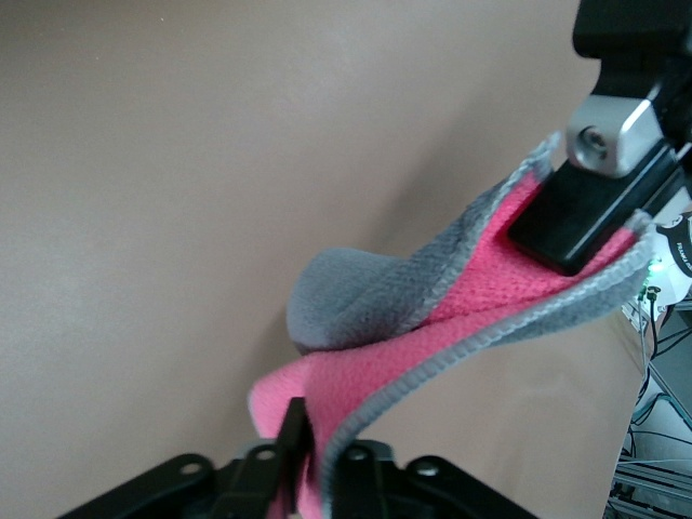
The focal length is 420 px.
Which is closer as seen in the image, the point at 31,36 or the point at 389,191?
the point at 31,36

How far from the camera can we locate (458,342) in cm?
13.3

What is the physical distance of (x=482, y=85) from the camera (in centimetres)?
69.2

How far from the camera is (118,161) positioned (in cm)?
44.3

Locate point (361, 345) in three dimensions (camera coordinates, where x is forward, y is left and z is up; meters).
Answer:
(0.173, -0.005, -0.033)

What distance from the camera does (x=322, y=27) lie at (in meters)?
0.56

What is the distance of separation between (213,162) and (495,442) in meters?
0.60

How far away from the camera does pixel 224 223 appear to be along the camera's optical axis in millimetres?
492

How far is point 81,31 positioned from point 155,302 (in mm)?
291

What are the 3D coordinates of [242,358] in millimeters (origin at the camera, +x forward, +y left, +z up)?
(487, 124, -110)

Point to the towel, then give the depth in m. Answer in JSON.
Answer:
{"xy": [433, 314], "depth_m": 0.154}

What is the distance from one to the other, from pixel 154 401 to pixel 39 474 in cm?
10.9

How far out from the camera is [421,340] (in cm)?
14.1

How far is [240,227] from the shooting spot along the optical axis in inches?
19.69

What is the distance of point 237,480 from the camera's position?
0.10 m

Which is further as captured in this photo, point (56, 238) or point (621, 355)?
point (621, 355)

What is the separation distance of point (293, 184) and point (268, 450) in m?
0.44

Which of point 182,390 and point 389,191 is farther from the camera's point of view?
point 389,191
